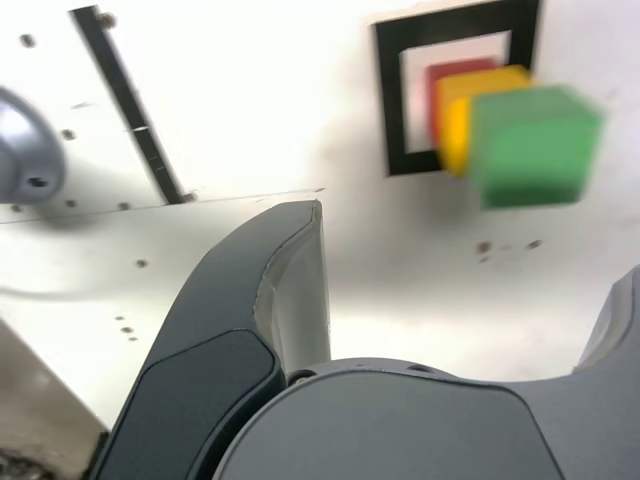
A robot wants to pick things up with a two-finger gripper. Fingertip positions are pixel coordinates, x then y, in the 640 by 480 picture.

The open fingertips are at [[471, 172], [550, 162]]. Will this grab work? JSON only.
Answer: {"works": false, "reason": "too_narrow"}

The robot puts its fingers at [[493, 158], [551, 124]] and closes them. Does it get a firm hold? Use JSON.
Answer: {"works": false, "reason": "too_narrow"}

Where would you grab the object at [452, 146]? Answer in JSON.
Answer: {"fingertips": [[449, 186], [609, 87]]}

